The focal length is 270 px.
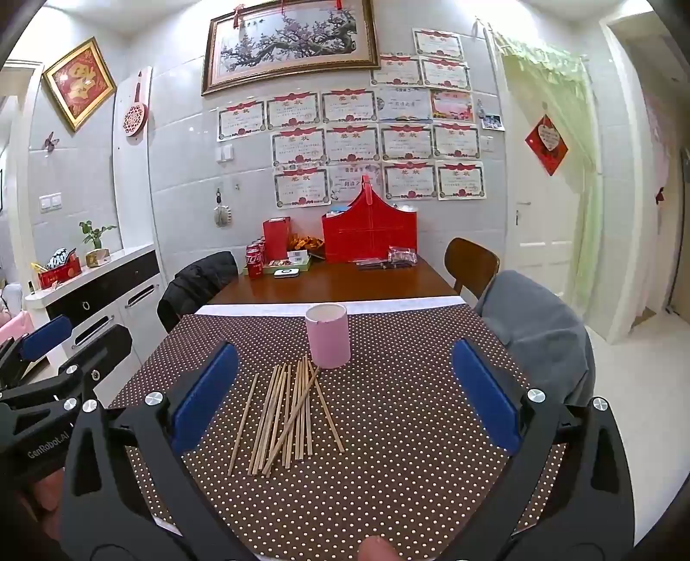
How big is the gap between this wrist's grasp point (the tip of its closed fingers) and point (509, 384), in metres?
0.079

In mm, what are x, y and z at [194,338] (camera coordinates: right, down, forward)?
(-394, 188, 596)

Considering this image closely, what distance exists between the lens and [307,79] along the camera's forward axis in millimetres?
1094

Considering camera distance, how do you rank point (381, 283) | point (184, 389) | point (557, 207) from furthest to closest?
point (557, 207), point (381, 283), point (184, 389)

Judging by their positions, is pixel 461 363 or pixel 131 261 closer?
pixel 461 363

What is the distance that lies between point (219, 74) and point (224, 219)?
84.0 cm

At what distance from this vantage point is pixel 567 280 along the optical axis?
153.1 centimetres

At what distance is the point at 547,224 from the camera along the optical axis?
55.02 inches

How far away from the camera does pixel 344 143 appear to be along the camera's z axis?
120.0 cm

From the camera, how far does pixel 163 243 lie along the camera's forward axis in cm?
135.3

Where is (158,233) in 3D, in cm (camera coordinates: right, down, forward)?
(-115.8, -20.4, 133.5)

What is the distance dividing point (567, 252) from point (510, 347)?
1574mm

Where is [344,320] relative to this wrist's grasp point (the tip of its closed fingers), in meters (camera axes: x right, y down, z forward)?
(-0.004, 0.062, 0.355)

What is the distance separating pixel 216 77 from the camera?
105.6 cm

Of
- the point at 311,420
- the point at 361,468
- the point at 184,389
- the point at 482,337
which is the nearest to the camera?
the point at 184,389

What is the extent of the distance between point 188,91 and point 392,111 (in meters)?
1.162

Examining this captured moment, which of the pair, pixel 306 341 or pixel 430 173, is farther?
pixel 430 173

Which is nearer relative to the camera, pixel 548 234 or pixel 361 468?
pixel 361 468

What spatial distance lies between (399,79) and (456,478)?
149.2 centimetres

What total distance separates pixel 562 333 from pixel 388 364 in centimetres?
37.5

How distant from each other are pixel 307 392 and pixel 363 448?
14.7cm

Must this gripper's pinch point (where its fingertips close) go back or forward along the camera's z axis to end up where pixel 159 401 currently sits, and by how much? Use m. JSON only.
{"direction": "back", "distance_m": 0.068}

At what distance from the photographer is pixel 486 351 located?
479 mm

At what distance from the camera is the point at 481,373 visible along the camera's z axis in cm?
8.6

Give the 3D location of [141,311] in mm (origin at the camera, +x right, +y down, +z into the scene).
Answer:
(-1155, 253, 1160)

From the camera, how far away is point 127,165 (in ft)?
3.830

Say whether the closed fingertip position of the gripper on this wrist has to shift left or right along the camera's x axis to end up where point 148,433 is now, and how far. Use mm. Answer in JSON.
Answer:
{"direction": "left", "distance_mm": 56}
